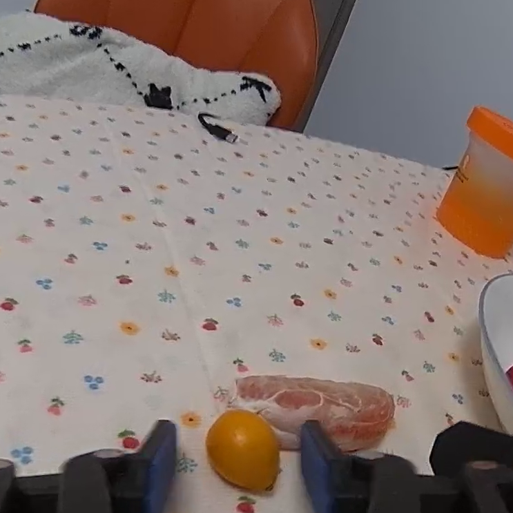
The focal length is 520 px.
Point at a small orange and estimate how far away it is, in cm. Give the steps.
Position in the image: (244, 449)
Opposite edges: (205, 437), (279, 461)
Size in the image = sqrt((279 - 205)^2 + (461 - 437)^2) = 78 px
Actual size: about 2.6 cm
Distance from the camera = focal length * actual size / size in the image = 520 * 2.6 / 78 = 17.3 cm
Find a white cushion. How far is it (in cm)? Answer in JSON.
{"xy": [122, 71], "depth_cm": 68.4}
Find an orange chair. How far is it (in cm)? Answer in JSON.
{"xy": [191, 2], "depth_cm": 76.7}
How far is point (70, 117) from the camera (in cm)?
36.0
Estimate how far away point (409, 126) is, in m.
1.33
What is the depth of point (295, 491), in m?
0.18
